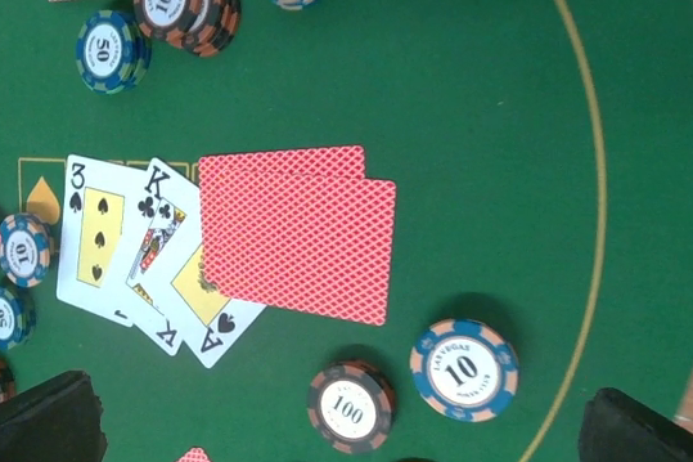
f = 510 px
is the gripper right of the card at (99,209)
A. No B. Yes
B
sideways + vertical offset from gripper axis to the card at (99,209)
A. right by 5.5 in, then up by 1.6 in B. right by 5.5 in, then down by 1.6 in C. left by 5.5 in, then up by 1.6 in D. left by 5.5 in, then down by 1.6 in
D
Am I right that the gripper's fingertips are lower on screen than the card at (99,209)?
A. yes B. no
A
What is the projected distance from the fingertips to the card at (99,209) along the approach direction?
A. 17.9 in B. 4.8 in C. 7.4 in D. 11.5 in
C
